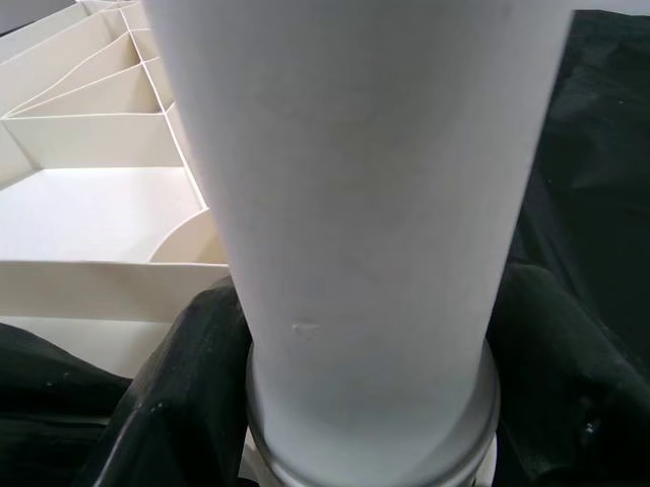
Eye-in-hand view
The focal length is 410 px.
Is the camera more than 5 inches away from the surface at (x=518, y=395)?
A. No B. Yes
A
Now determine: the surface at (x=63, y=177) or the surface at (x=84, y=19), which is farther from the camera?
A. the surface at (x=63, y=177) B. the surface at (x=84, y=19)
B
What's the as-the-crow-flies distance from the surface at (x=84, y=19) to the surface at (x=445, y=355)?
A. 19.8 inches B. 9.8 inches
A
What distance is the surface at (x=148, y=73) from the camera at?
A. 7.5 inches B. 11.8 inches
B
how far away is the surface at (x=533, y=295) from the camera in this shot
A. 1.2 inches B. 2.5 inches C. 10.0 inches D. 5.0 inches
B
So how far away from us is the surface at (x=511, y=97) in this picture?
A. 1.7 inches B. 0.9 inches C. 0.5 inches D. 3.1 inches
A
how far apart the surface at (x=518, y=395) and the surface at (x=148, y=73)
A. 26.4 inches B. 12.6 inches C. 55.2 inches D. 6.0 inches
B
